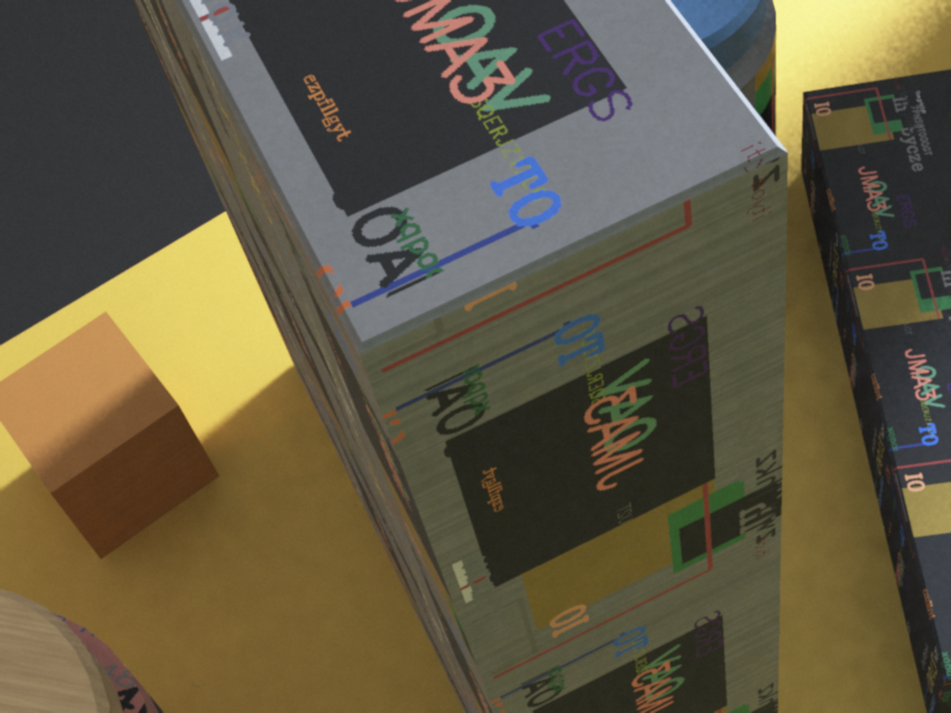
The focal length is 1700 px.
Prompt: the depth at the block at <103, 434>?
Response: about 46.4 cm

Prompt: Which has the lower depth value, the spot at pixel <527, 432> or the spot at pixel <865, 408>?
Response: the spot at pixel <527, 432>

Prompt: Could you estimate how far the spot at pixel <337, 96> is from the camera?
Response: about 19.4 cm

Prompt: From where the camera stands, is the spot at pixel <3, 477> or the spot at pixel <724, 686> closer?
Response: the spot at pixel <724, 686>

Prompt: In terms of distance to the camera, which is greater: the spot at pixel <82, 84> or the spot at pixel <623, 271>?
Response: the spot at pixel <82, 84>

